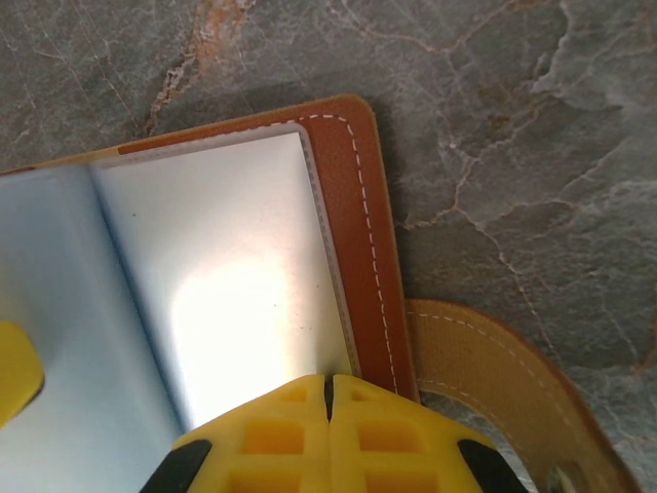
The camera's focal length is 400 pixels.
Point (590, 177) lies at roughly 64 millimeters from the camera.
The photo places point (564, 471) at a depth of 65 millimeters.
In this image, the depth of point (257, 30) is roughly 77 millimeters.
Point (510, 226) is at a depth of 71 millimeters.
